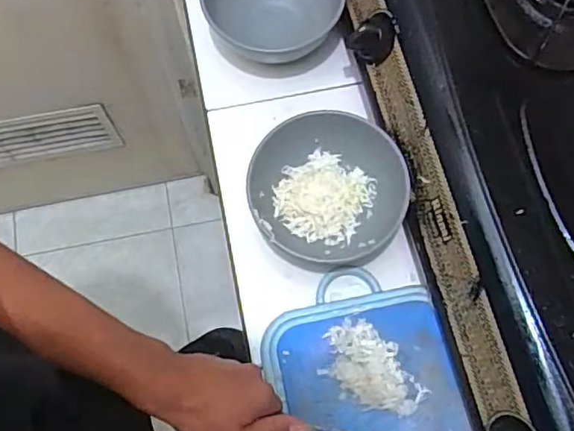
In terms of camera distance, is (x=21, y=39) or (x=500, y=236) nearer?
(x=500, y=236)

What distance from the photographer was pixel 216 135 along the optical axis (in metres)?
0.699

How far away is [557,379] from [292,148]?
0.330 meters

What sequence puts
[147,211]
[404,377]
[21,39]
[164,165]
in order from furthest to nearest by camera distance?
[147,211]
[164,165]
[21,39]
[404,377]

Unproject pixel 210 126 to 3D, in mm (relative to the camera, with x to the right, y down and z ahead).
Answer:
(-92, -107, 689)

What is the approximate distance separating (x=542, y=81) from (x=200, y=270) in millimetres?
1021

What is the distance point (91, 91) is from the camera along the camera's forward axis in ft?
3.345

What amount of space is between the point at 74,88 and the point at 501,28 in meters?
0.741

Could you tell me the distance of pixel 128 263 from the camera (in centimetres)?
140.1

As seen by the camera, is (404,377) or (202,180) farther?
(202,180)

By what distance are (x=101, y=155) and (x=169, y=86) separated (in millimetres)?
295

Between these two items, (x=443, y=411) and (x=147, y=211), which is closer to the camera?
(x=443, y=411)

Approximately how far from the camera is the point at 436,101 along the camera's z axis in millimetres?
556

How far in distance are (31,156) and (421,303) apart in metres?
0.926

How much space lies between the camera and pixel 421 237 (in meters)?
0.570

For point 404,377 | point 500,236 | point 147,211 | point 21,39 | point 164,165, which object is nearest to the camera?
point 500,236

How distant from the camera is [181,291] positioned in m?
1.406

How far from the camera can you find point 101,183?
135.9 cm

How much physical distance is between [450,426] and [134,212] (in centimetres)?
105.1

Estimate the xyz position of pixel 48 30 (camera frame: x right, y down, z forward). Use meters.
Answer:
(-0.366, -0.283, 0.883)

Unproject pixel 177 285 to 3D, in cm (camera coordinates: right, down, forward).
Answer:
(-26.9, 17.3, 140.7)

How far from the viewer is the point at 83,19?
864 millimetres

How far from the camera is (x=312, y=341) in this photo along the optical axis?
0.565 metres
